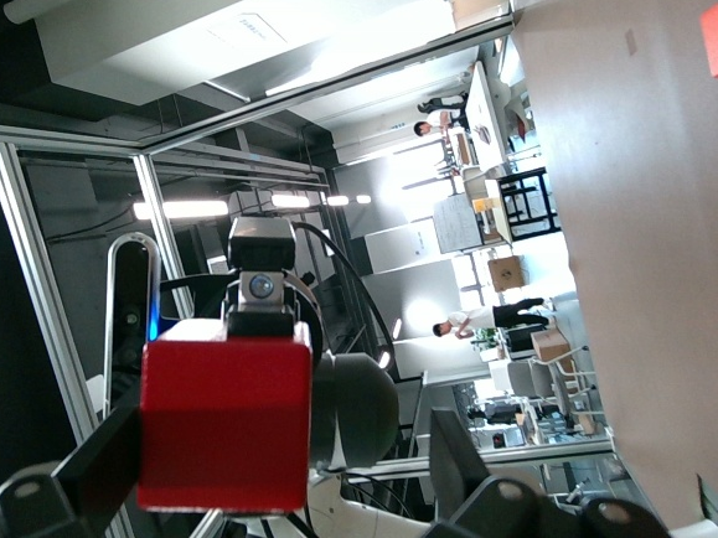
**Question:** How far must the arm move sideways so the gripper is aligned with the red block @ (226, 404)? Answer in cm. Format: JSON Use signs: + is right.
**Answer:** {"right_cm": -2}

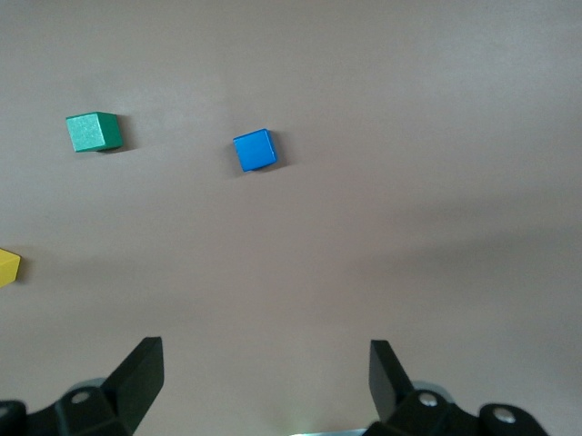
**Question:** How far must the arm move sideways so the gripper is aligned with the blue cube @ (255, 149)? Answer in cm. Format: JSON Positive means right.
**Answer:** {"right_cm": -4}

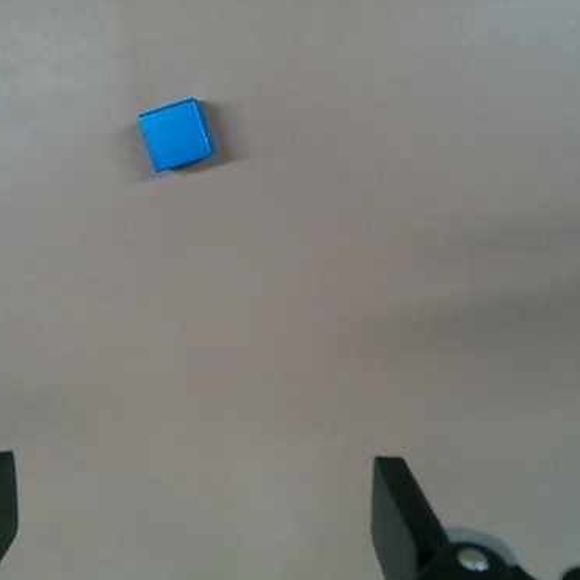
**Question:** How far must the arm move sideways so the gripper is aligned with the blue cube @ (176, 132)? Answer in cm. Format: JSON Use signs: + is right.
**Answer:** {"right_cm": -4}

